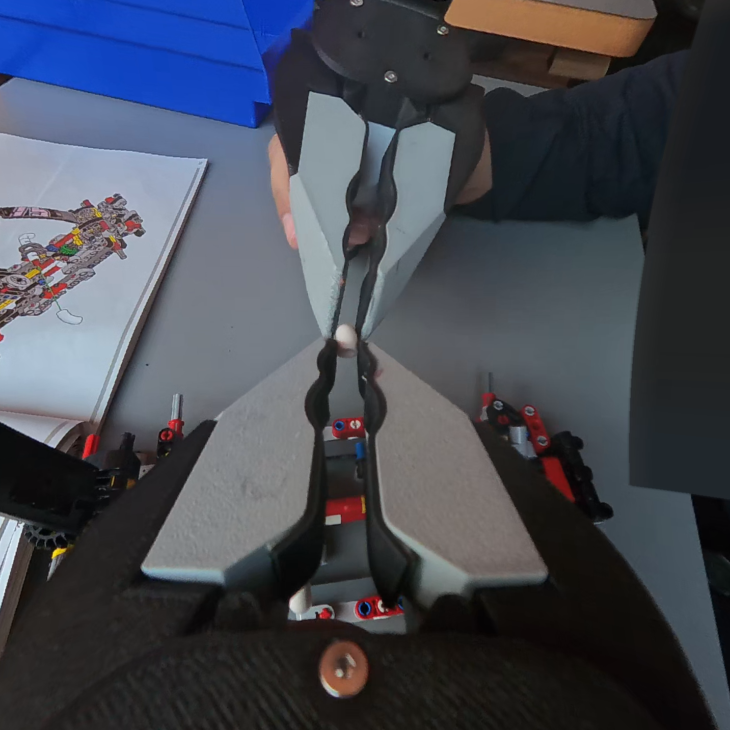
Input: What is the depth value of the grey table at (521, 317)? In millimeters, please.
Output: The distance between the lens and the grey table at (521, 317) is 285 mm.
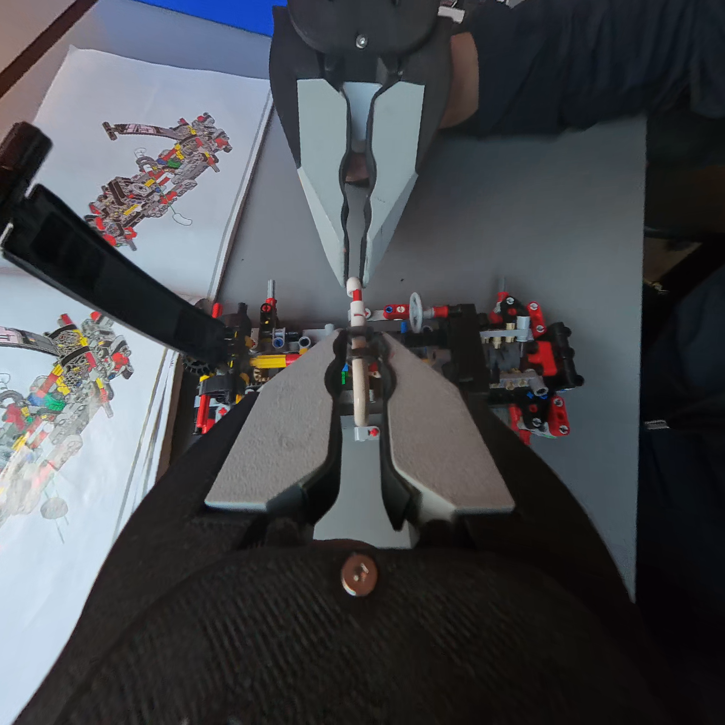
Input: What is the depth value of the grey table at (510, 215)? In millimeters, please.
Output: The distance between the lens and the grey table at (510, 215) is 261 mm.
